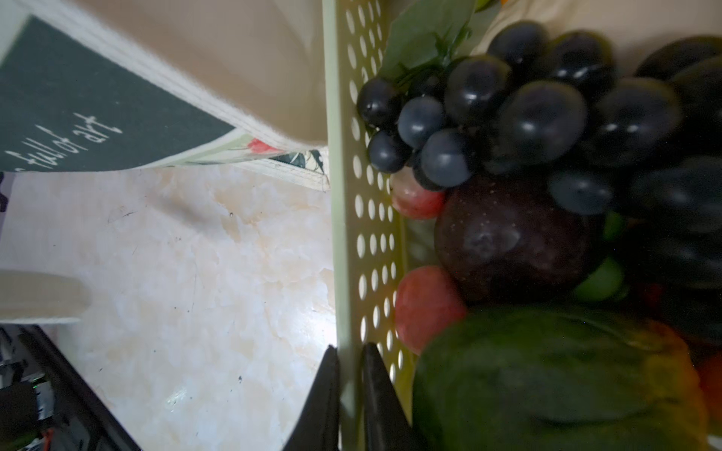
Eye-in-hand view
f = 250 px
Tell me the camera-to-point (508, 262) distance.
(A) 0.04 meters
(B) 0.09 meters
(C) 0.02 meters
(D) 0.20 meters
B

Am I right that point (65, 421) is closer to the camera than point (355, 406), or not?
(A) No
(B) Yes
A

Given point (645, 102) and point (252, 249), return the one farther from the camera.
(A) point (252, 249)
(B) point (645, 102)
A

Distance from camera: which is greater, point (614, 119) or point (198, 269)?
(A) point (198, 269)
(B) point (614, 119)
A

